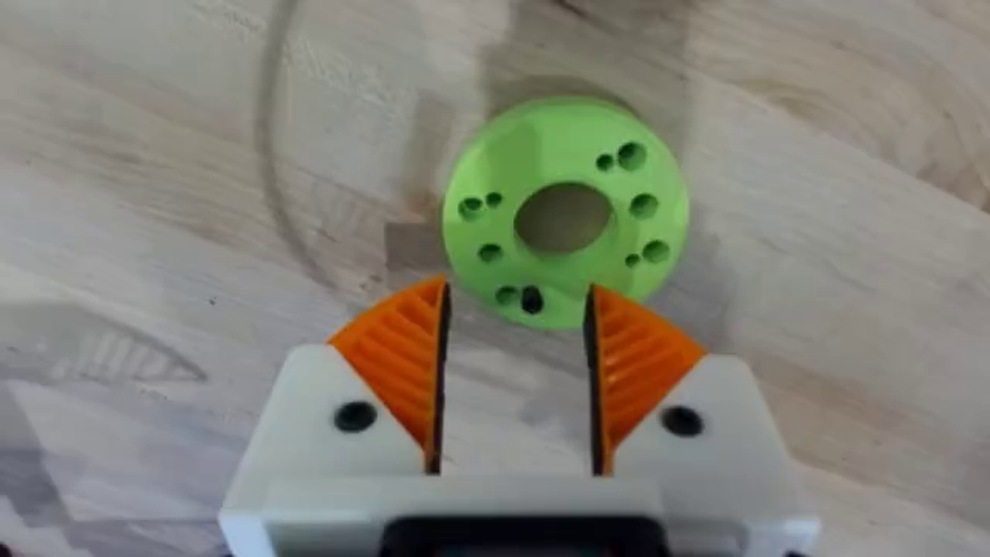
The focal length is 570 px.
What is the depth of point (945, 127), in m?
0.206
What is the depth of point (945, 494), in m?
0.292
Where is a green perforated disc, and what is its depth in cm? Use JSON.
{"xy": [568, 140], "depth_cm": 18.9}
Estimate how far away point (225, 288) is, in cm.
24.2
